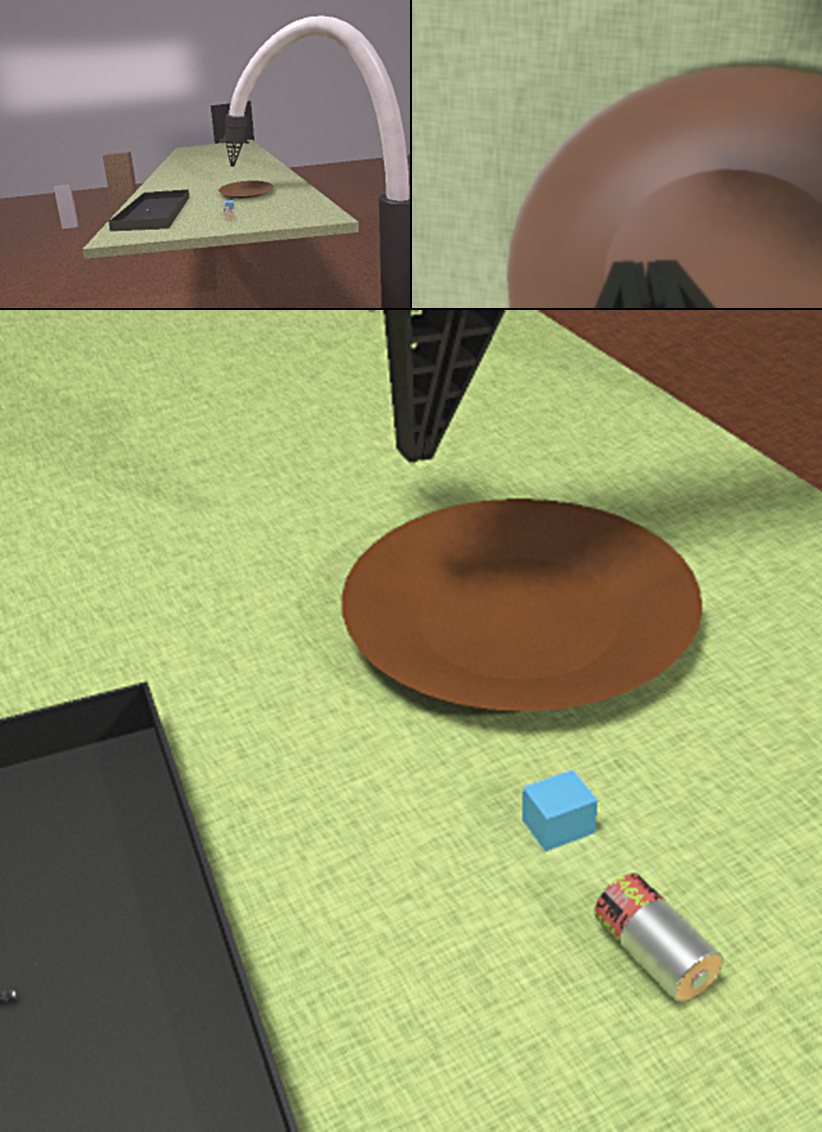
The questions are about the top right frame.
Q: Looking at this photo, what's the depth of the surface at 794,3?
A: 16.5 centimeters.
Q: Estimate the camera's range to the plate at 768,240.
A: 18.1 centimeters.
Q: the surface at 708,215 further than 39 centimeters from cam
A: Nope.
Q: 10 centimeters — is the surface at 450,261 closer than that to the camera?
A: Nope.
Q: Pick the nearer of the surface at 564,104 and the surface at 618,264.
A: The surface at 618,264.
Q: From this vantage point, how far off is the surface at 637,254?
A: 18.9 centimeters.
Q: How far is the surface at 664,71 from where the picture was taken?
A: 17.5 centimeters.
